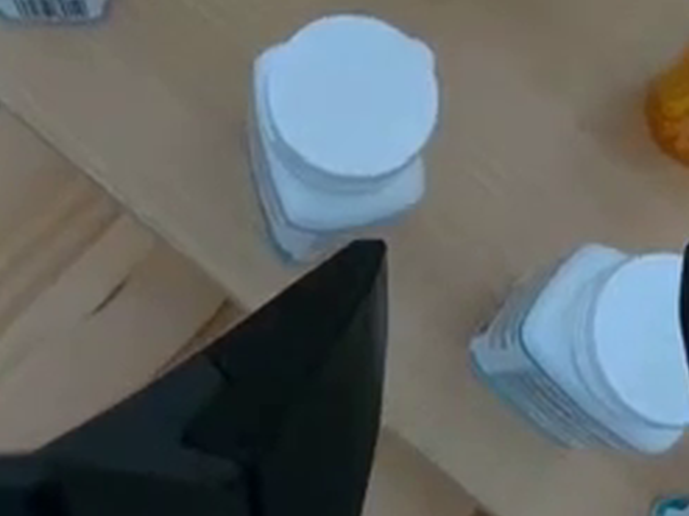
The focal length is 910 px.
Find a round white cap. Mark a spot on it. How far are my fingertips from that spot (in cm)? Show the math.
Where the fingertips would meet: at (550, 291), depth ≈ 11.0 cm
Round white cap: at (352, 99), depth ≈ 20.7 cm
Ahead = object depth − fingertip depth = 20.7 − 11.0 = 9.7 cm
Right of the fingertips ≈ -3.6 cm
Down from the fingertips ≈ -2.7 cm
Straight-line distance = √(ahead² + right² + down²) = √(9.7² + (-3.6)² + (-2.7)²) = 10.7 cm
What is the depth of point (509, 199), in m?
0.30
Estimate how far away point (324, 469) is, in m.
0.08
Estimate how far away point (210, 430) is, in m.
0.06
